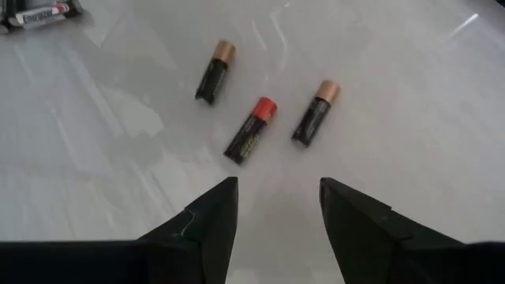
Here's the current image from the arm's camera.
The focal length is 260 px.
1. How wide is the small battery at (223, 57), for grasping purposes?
1.4 centimetres
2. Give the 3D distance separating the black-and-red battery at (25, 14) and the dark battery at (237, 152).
22.9 centimetres
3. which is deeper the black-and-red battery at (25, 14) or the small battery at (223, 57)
the black-and-red battery
